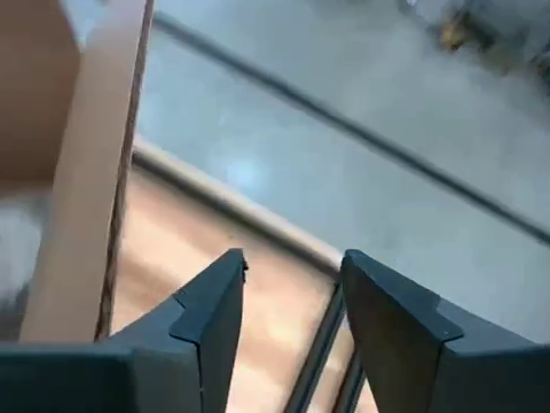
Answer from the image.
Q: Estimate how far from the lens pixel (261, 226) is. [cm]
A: About 51.2 cm
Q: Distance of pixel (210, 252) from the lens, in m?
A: About 0.482 m
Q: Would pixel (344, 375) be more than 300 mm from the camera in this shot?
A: Yes
